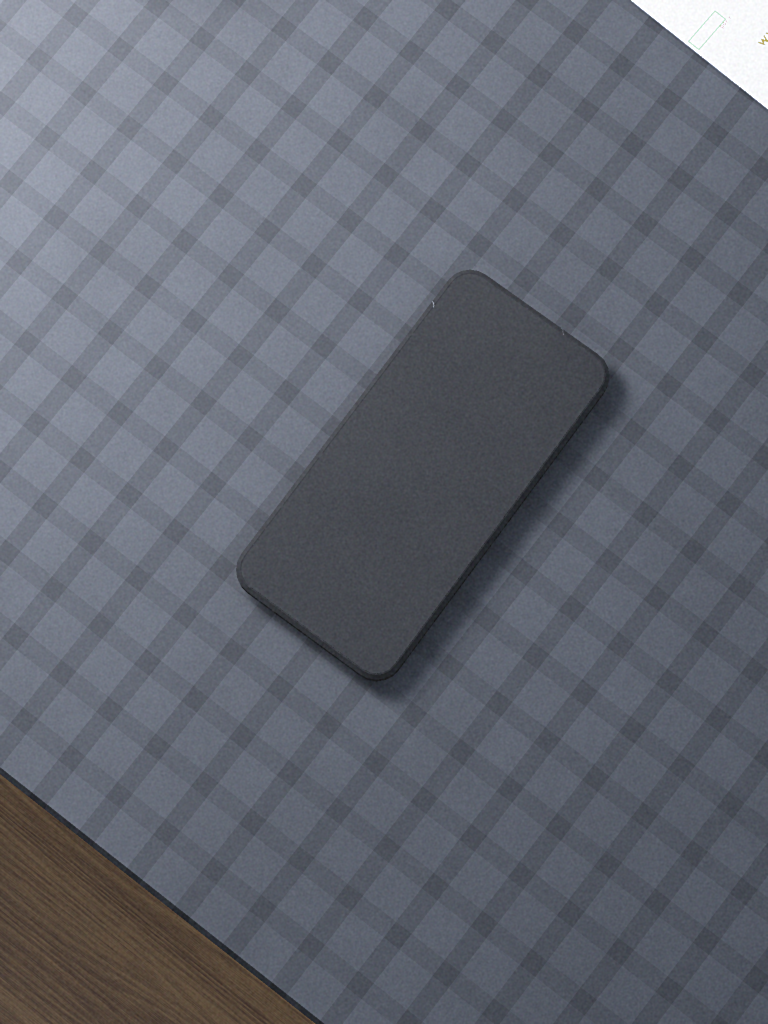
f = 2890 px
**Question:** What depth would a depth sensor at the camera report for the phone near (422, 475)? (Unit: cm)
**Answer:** 104.2

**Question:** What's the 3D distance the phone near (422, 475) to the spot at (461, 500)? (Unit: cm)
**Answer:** 1.7

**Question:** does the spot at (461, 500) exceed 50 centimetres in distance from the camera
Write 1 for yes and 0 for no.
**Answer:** 1

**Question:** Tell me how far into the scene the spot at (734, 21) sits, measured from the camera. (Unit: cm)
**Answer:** 107.9

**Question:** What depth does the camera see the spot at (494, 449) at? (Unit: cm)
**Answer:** 104.3

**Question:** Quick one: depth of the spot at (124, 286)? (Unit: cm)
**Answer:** 106.5

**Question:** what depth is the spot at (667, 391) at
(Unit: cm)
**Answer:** 105.4

